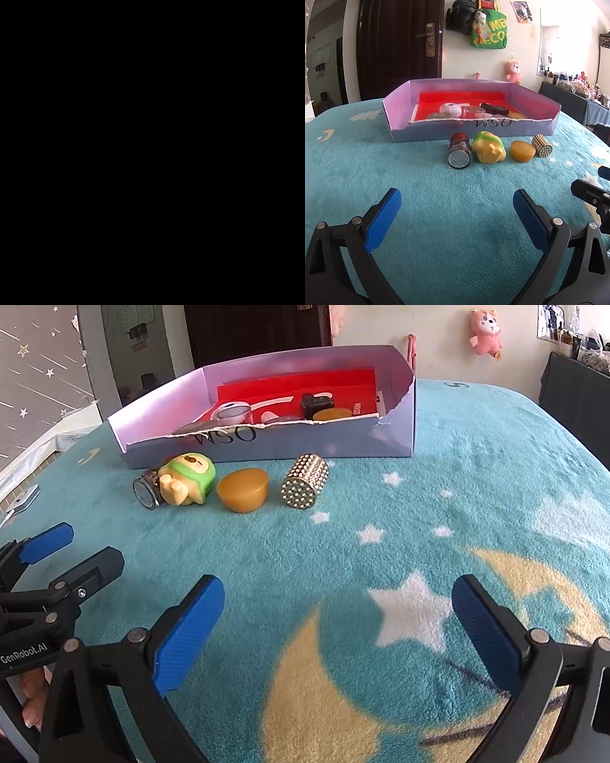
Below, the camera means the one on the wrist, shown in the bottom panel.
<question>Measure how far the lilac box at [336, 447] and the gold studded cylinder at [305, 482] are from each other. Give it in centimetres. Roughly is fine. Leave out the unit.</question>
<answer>6</answer>
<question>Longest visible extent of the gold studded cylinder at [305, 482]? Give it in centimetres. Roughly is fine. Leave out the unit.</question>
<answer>4</answer>
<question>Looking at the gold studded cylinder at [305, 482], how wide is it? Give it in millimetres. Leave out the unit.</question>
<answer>24</answer>
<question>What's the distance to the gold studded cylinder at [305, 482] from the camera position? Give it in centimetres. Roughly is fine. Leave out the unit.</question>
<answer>16</answer>
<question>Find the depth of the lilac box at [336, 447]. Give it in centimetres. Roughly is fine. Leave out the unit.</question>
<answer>21</answer>
